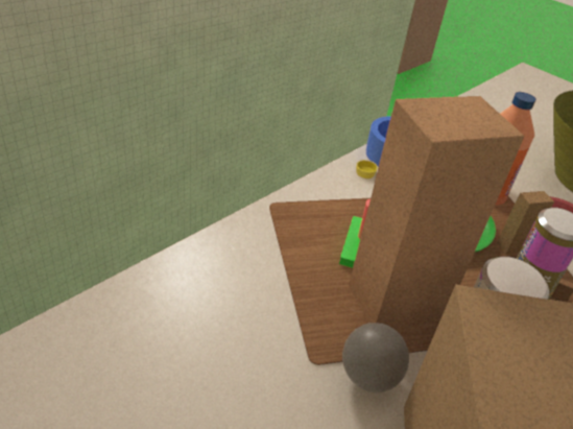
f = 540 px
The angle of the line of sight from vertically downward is 50°.
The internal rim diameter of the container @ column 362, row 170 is 0.03m.
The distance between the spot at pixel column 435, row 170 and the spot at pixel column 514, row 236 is 0.31m.
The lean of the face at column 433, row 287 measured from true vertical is 0°.
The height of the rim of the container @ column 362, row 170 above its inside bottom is 0.01m.
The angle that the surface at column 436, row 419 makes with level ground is 90°.
